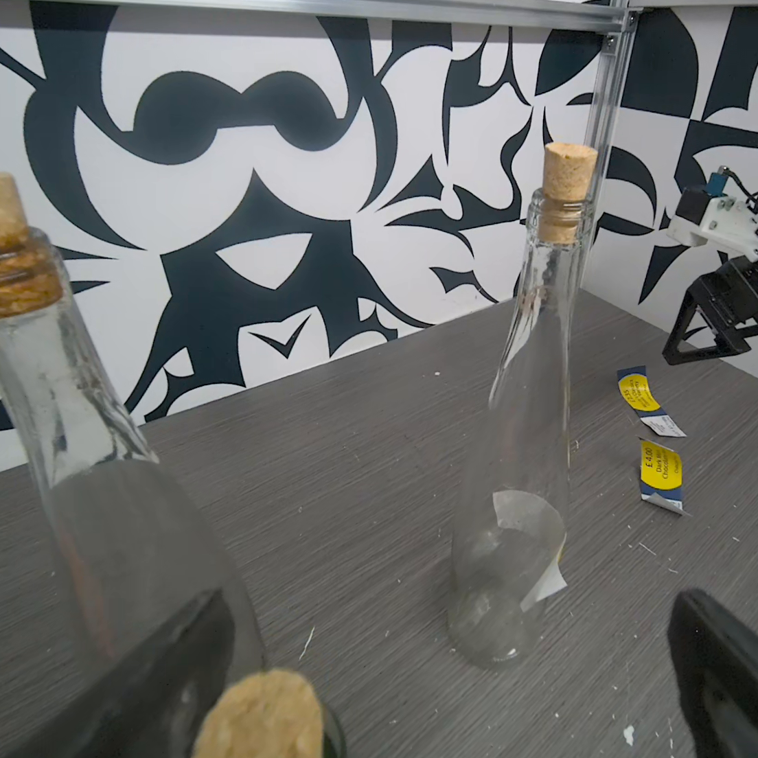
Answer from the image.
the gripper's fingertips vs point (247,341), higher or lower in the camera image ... lower
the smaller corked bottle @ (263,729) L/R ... left
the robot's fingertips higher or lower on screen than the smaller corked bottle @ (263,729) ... higher
